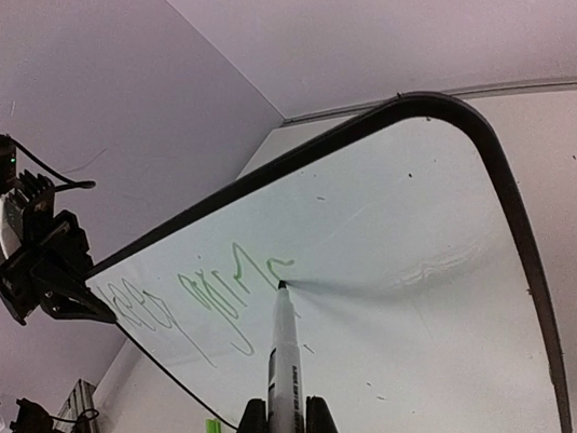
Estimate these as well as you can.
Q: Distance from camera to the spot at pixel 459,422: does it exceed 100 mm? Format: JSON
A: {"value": true}
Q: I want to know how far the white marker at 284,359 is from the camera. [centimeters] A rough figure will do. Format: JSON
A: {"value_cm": 11}
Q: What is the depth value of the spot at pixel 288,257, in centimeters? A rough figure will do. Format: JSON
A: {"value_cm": 14}
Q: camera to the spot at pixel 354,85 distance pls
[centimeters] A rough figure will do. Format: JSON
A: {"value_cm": 63}
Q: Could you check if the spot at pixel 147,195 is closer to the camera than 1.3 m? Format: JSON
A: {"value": true}
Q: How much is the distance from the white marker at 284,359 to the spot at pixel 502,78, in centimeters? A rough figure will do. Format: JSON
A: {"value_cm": 49}
